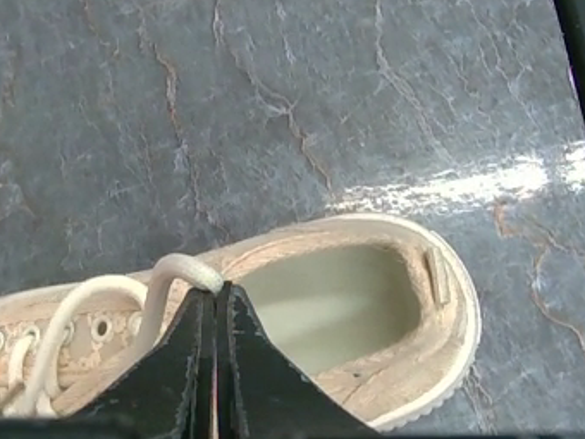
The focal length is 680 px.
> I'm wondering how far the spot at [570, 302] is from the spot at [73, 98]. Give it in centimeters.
22.5
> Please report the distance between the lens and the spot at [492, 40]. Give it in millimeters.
290
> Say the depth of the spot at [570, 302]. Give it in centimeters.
26.8
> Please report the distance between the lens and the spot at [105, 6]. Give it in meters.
0.307
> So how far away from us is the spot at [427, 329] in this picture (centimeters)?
18.4
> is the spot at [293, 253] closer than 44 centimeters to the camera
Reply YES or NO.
YES.
